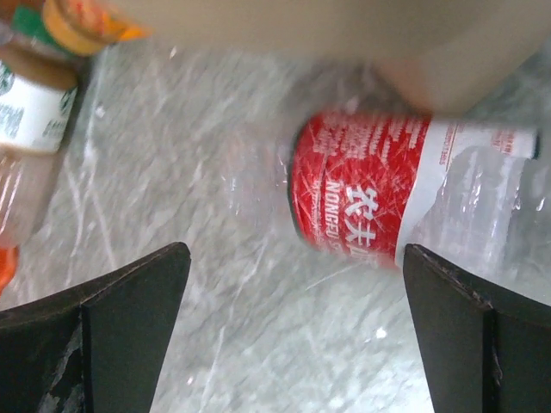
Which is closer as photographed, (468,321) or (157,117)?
(468,321)

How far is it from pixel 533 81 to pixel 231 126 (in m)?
0.16

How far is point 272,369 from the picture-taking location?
222 mm

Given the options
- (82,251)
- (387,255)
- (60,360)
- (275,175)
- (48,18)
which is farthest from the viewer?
(82,251)

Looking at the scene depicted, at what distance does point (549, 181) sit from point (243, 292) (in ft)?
0.57

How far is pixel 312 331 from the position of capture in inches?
8.27

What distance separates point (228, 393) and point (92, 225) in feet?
0.52

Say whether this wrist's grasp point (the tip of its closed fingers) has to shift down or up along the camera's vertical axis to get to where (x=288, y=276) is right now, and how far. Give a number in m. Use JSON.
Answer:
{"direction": "down", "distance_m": 0.023}

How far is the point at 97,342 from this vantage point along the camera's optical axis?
91mm

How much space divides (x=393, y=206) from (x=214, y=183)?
132 millimetres

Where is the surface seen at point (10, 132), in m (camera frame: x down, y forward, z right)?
(-0.050, 0.268, -0.178)

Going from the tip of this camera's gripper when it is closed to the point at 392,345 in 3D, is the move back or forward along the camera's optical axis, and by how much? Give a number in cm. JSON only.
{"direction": "forward", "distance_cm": 4.0}

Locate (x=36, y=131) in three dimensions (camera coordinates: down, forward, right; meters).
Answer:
(-0.053, 0.275, -0.166)

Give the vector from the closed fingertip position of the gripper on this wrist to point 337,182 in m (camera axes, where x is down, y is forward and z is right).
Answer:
(-0.028, 0.003, 0.017)

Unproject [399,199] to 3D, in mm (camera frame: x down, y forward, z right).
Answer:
(-3, 139, 48)

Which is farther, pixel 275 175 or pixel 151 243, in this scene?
pixel 151 243

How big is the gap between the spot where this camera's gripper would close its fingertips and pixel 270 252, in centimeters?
7.5

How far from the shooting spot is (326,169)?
0.15 m

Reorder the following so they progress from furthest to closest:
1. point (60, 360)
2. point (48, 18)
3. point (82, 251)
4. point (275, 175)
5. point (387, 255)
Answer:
1. point (82, 251)
2. point (48, 18)
3. point (275, 175)
4. point (387, 255)
5. point (60, 360)

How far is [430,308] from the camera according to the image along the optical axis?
11.2cm

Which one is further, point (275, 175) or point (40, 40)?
point (40, 40)

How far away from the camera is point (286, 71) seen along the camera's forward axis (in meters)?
0.22

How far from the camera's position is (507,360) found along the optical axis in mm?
67

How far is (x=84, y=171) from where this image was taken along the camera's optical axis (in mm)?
298

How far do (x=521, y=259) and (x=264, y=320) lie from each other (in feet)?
0.47

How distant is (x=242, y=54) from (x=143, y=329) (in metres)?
0.18

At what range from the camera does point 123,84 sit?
279 mm
